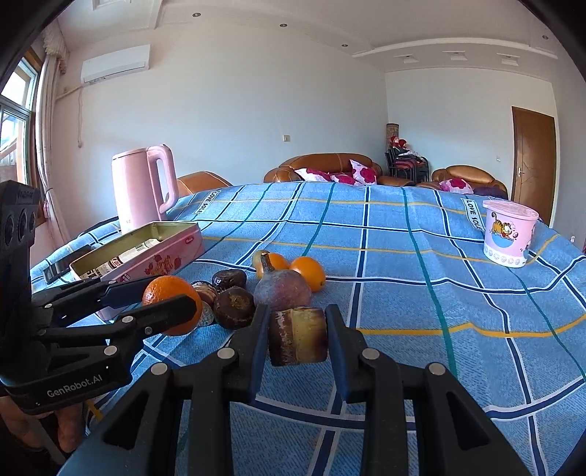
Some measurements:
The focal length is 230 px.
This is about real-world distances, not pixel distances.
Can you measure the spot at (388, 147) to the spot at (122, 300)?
15.1 feet
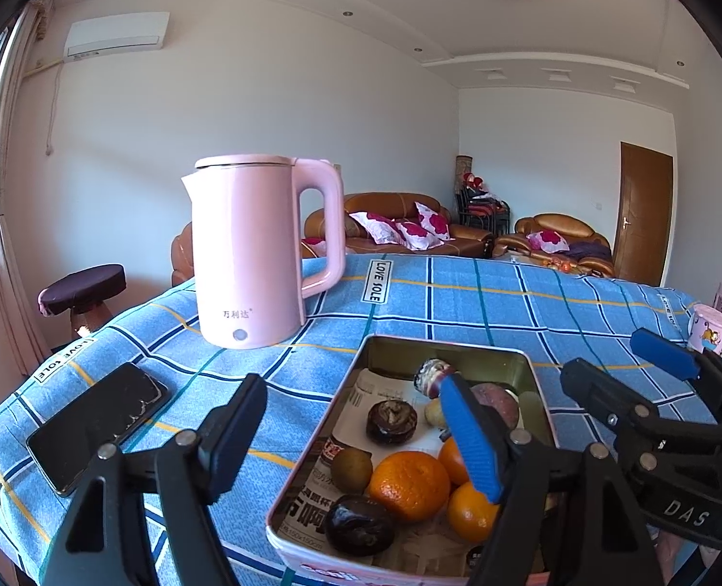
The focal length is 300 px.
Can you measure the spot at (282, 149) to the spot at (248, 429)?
8.5 feet
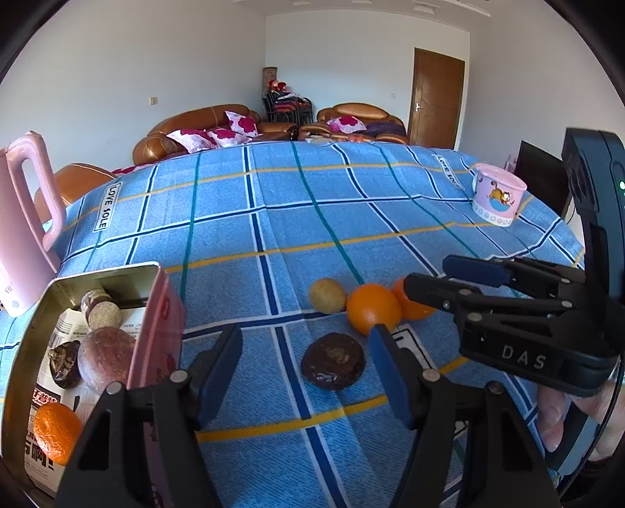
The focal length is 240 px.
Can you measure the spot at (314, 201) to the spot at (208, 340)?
0.7 feet
